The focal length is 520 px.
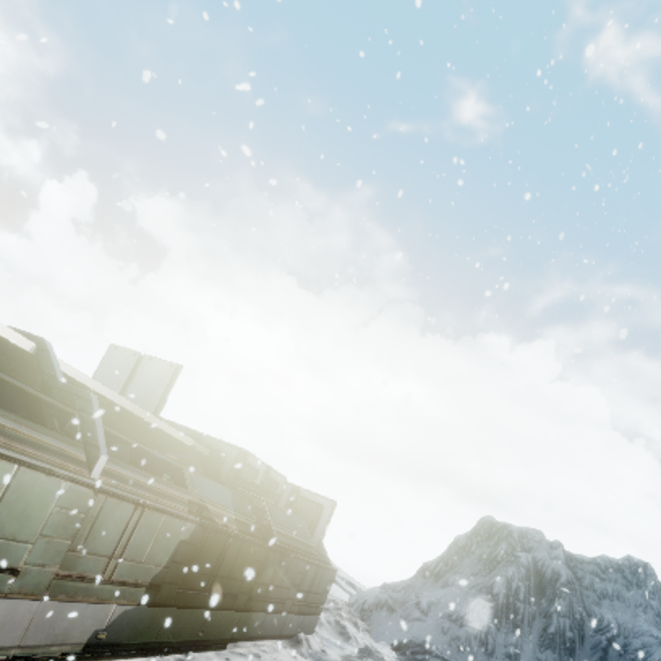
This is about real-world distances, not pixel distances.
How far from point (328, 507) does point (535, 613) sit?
2036 cm

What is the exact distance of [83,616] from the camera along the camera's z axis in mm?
7872

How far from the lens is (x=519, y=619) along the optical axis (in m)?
30.3

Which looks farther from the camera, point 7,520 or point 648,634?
point 648,634

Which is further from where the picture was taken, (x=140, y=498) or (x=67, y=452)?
(x=140, y=498)

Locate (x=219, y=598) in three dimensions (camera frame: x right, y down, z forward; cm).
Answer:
(-273, 662, 1181)

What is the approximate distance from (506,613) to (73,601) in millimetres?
30226

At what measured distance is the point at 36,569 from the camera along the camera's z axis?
689 cm

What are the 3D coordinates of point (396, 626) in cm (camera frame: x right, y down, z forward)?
(390, 1813, 3008)

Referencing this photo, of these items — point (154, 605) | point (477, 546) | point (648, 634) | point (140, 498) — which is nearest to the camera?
point (140, 498)

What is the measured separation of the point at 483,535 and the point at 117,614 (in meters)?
34.3

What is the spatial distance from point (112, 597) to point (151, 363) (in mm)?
10578

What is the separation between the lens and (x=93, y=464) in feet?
26.2

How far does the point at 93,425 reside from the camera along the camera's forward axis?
8386mm

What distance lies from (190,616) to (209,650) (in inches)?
74.2

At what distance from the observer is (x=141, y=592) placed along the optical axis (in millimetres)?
9121

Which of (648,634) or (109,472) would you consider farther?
(648,634)

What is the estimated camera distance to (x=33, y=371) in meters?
9.05

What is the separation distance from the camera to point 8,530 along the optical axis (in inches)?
252

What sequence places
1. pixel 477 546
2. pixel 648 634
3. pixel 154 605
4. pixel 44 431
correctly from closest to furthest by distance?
pixel 44 431 < pixel 154 605 < pixel 648 634 < pixel 477 546

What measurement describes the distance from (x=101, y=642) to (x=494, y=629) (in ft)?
92.9

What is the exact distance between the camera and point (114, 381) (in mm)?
18164

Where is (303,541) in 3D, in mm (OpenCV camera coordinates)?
(-858, 6544, 15159)
